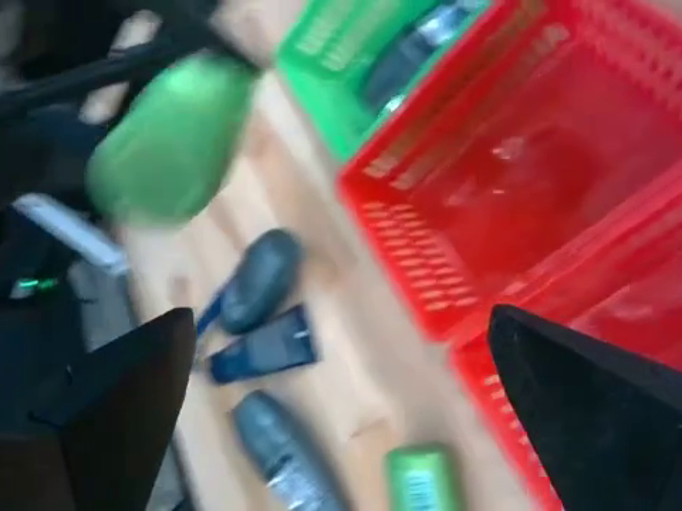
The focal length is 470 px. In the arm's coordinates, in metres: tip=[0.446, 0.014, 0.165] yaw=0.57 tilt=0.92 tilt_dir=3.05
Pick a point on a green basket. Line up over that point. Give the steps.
Green basket: pixel (347, 29)
Going straight down, the gripper lands at: (580, 329)
Offset right in the picture ≈ -0.120 m
Offset up in the picture ≈ 0.204 m
Picture right, in the arm's axes = (cos(yaw), sin(yaw)) = (cos(0.57), sin(0.57)) = (0.842, 0.540)
Picture up, in the arm's axes = (-sin(yaw), cos(yaw)) = (-0.540, 0.842)
Move = offset right × picture right + offset up × picture up = -0.120 × (0.842, 0.540) + 0.204 × (-0.540, 0.842) = (-0.211, 0.107) m
Goal = tip + move = (0.446, 0.014) + (-0.211, 0.107) = (0.235, 0.121) m
Distance to move = √((-0.211)² + 0.107²) = 0.237 m
Lined up before moving (within 0.02 m)? 0.237 ≥ 0.02, so no
